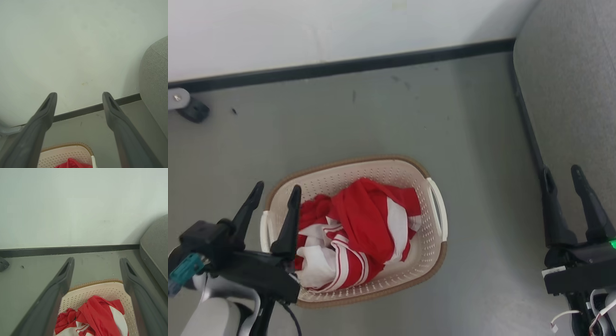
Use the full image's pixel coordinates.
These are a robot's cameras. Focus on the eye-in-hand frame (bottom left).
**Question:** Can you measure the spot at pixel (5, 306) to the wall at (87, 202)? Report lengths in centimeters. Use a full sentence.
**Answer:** The vector from the spot at pixel (5, 306) to the wall at (87, 202) has a length of 47.5 centimeters.

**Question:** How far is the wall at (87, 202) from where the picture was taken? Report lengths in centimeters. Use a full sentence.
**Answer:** The wall at (87, 202) is at a depth of 43.3 centimeters.

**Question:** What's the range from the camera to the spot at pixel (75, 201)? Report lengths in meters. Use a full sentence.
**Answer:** From the lens, the spot at pixel (75, 201) is about 0.421 meters away.

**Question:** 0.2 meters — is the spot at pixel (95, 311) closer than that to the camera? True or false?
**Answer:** False

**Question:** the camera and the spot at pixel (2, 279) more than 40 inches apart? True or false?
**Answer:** False

